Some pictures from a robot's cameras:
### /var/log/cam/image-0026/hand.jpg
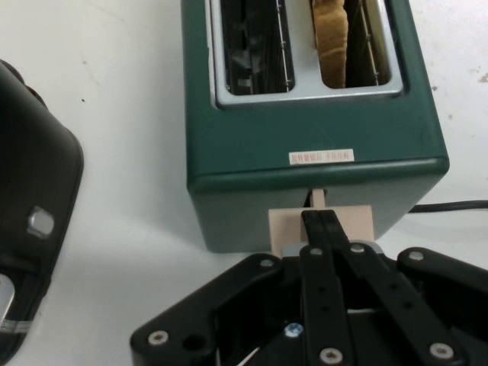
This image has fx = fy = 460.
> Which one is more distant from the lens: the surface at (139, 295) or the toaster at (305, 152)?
the surface at (139, 295)
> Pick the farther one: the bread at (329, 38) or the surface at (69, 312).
the surface at (69, 312)
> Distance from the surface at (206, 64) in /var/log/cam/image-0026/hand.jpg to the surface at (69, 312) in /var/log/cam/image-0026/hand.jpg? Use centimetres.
~22.0 cm
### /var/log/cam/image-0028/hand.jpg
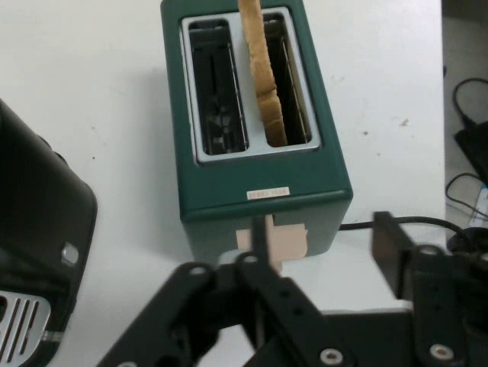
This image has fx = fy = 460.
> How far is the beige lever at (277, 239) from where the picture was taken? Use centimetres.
~32.8 cm
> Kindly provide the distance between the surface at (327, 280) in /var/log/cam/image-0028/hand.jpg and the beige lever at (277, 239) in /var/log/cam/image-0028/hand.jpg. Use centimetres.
~15.3 cm
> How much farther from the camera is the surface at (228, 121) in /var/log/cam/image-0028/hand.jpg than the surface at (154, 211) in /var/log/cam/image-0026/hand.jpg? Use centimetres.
9.5 cm
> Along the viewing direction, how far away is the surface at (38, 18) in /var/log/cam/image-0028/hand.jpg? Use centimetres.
~60.6 cm
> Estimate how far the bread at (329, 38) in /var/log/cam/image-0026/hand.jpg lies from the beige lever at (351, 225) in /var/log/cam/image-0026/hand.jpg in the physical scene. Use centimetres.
~9.4 cm
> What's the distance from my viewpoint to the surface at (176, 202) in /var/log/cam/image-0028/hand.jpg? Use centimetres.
~49.4 cm
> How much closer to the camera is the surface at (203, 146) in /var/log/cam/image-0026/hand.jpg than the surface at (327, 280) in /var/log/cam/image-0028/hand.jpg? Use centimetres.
24.0 cm
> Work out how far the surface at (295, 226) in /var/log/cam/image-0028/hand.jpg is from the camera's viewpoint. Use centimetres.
~33.2 cm
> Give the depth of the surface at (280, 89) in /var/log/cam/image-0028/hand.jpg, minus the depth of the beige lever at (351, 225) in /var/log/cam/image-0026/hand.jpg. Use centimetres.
19.5 cm
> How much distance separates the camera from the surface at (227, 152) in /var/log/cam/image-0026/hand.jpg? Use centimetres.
~21.6 cm
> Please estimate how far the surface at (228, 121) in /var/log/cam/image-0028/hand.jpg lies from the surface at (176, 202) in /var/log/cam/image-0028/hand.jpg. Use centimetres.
~10.4 cm
